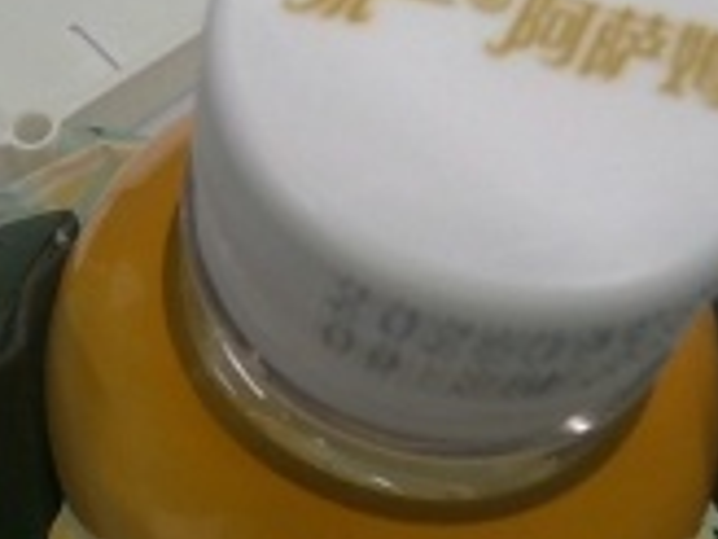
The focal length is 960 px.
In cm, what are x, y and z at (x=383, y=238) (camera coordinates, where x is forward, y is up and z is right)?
(5.0, 0.2, 0.1)

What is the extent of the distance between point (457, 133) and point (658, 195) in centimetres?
1.1

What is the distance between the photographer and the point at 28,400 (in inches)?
3.11

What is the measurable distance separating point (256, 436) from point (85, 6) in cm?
34.1

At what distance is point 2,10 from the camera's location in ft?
1.21

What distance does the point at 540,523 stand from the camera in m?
0.07

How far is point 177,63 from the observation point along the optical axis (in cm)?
33.7

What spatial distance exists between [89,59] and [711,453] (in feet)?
1.05

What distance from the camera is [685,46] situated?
5.7cm

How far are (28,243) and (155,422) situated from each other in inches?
1.04

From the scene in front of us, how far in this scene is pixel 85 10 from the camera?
0.37 metres

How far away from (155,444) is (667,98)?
4.5cm

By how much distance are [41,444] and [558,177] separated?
2.09 inches

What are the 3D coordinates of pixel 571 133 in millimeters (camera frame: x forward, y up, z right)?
(54, 8, 12)

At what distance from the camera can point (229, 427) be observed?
7.2cm

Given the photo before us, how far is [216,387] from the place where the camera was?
70 mm

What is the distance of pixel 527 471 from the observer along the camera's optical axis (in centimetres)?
7.1

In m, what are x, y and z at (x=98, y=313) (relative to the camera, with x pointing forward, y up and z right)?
(0.079, -0.004, -0.022)
